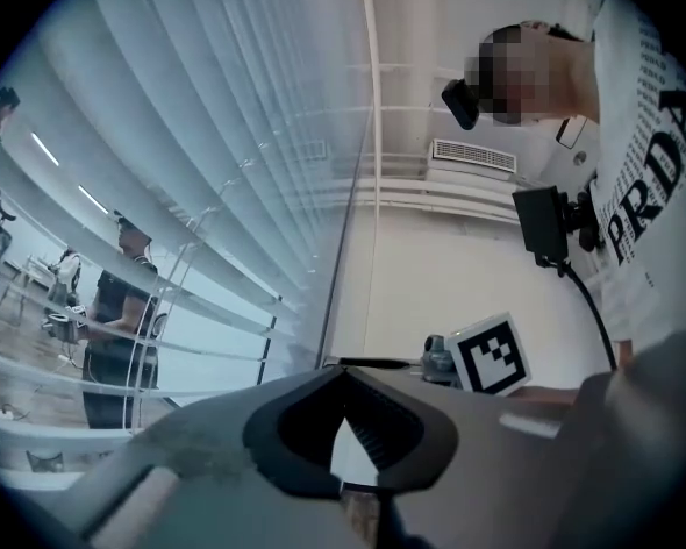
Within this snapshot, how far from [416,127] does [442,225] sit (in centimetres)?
107.5

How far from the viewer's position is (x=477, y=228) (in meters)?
1.751

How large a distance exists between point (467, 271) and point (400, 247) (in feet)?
2.380

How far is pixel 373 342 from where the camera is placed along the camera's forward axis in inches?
53.39

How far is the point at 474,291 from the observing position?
144.8cm

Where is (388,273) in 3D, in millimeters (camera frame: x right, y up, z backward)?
(424, 5, -1591)

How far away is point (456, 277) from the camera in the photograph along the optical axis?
1521mm

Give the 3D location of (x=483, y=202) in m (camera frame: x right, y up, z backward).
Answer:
(1.447, 0.735, -1.462)

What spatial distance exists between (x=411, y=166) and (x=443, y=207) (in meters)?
0.575

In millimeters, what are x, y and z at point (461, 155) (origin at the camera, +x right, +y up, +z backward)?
(1065, 1070, -1226)

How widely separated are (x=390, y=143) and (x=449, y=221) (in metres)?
1.091

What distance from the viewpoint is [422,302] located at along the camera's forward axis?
145.4 centimetres

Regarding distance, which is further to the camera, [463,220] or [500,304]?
[463,220]

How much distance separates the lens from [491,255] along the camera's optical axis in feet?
5.208

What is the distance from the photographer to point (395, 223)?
6.063 ft

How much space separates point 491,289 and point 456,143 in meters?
1.402

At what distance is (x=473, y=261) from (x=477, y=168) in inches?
36.19

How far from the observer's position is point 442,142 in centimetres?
121.1

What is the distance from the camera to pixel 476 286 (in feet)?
4.806
